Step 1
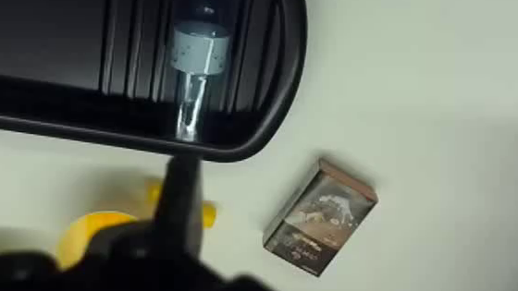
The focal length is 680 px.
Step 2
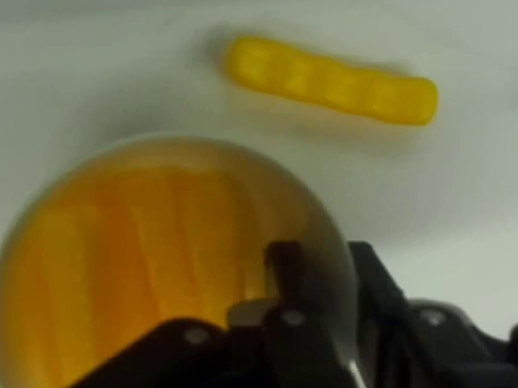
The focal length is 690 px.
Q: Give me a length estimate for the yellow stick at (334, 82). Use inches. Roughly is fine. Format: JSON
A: {"value_in": 2}
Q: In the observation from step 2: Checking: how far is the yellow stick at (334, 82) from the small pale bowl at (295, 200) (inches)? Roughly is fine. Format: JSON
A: {"value_in": 1}
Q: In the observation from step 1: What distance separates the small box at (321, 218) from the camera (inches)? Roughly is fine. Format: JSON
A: {"value_in": 19}
